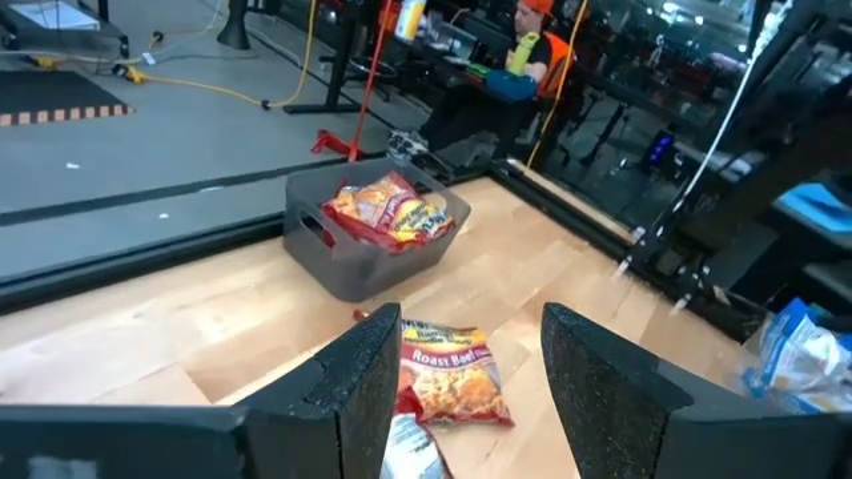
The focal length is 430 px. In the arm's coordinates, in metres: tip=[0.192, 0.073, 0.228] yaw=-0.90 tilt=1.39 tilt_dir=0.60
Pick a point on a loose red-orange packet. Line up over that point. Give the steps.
Loose red-orange packet: at (446, 373)
Going straight down, the gripper lands: below the image
Error right in the image ~ 0.086 m
Error up in the image ~ 0.177 m
Image right, in the arm's axes = (cos(yaw), sin(yaw)) = (cos(-0.90), sin(-0.90)) = (0.622, -0.783)
Image up, in the arm's axes = (-sin(yaw), cos(yaw)) = (0.783, 0.622)
Move = error right * image right + error up * image up = 0.086 * (0.622, -0.783) + 0.177 * (0.783, 0.622) = (0.192, 0.043) m
Target = tip + move = (0.192, 0.073) + (0.192, 0.043) = (0.384, 0.116) m
Distance to move = sqrt(0.192**2 + 0.043**2) = 0.197 m
Already lined up (within 0.02 m)? 0.197 >= 0.02, so no
